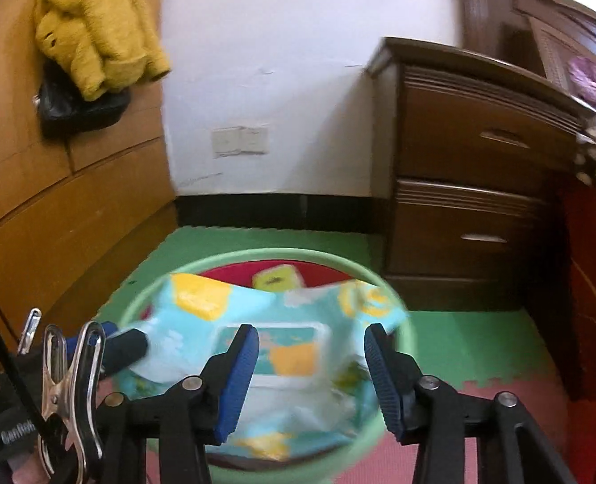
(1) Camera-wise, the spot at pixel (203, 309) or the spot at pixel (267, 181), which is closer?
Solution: Of the spot at pixel (203, 309) and the spot at pixel (267, 181), the lower depth value goes to the spot at pixel (203, 309).
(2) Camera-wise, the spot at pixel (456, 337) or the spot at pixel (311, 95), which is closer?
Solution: Of the spot at pixel (456, 337) and the spot at pixel (311, 95), the lower depth value goes to the spot at pixel (456, 337).
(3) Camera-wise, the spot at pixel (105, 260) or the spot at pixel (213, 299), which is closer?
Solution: Of the spot at pixel (105, 260) and the spot at pixel (213, 299), the lower depth value goes to the spot at pixel (213, 299).
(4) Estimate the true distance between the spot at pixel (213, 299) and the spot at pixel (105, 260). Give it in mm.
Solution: The segment joining the spot at pixel (213, 299) and the spot at pixel (105, 260) has a length of 594 millimeters.
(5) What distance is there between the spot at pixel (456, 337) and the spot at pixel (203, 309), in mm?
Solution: Between the spot at pixel (456, 337) and the spot at pixel (203, 309), the distance is 505 millimeters.
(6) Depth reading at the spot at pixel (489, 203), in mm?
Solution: The spot at pixel (489, 203) lies at roughly 408 millimeters from the camera.
